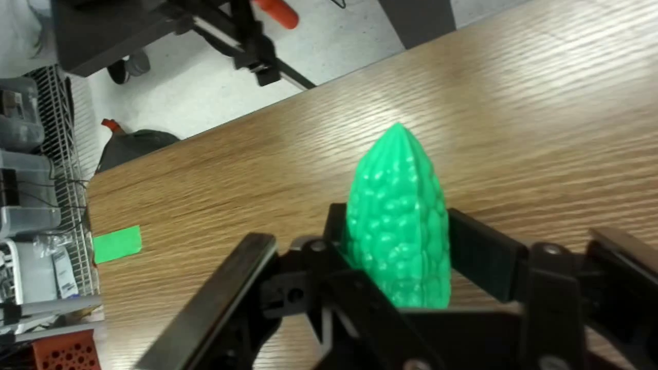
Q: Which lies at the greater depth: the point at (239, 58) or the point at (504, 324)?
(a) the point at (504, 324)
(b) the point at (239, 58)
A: b
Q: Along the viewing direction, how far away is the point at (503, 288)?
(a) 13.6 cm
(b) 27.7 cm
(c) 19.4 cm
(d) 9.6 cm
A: d
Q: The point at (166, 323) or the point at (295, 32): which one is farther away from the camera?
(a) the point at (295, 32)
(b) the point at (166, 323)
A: a
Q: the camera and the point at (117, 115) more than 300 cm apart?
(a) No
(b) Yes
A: a
